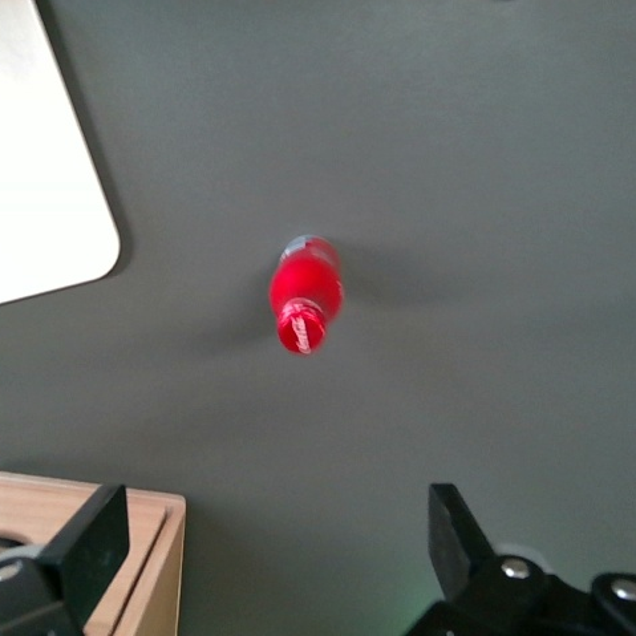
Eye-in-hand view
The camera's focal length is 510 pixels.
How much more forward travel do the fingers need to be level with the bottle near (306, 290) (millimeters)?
About 167 mm.

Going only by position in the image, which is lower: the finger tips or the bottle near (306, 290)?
The finger tips.

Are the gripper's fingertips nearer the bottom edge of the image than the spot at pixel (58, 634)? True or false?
False.

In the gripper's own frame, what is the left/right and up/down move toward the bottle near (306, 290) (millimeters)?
Right: 10 mm / up: 50 mm.

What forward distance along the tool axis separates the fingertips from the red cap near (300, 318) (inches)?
About 5.1 in.

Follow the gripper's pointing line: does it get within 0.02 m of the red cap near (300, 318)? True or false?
False.

